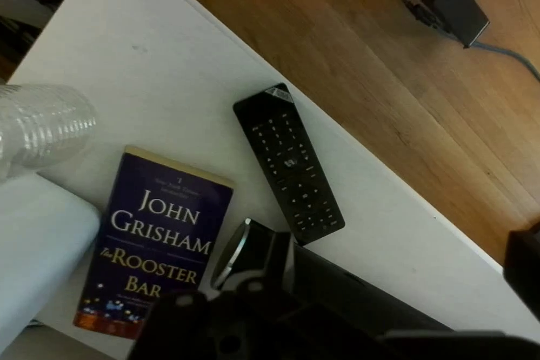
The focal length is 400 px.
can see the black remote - Yes
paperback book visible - Yes
